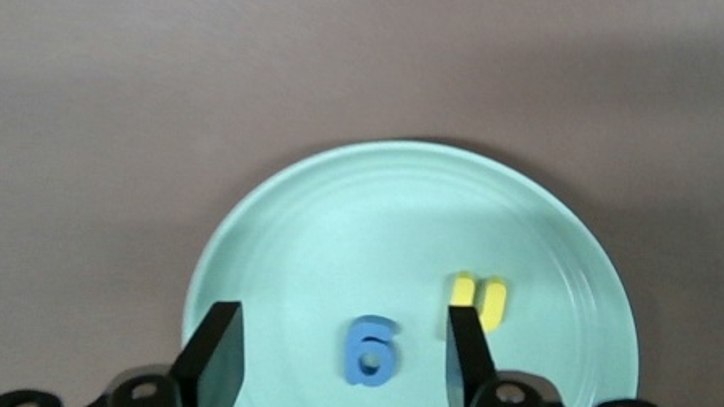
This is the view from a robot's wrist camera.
What's the approach distance from the fingertips to the green plate near column 366, row 228 in inches? Answer in a sentence. -> That'd be 5.0 inches.
